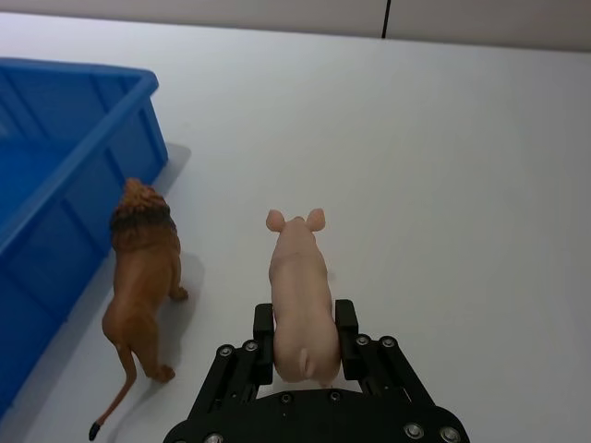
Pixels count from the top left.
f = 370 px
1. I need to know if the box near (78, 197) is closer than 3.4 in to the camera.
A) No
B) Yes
A)
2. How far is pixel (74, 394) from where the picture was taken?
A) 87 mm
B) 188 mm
B)
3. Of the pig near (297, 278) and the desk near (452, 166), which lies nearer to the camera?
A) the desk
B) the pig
B)
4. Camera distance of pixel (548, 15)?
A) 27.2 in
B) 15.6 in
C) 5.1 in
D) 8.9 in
B)
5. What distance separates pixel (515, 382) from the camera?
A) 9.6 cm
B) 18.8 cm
B)
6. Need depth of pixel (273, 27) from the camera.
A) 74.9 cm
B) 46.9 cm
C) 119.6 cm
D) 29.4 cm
B)
